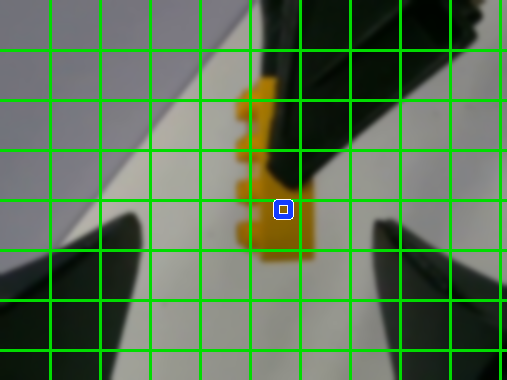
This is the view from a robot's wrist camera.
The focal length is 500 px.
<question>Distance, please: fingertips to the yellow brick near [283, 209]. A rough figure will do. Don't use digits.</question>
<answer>one inch</answer>
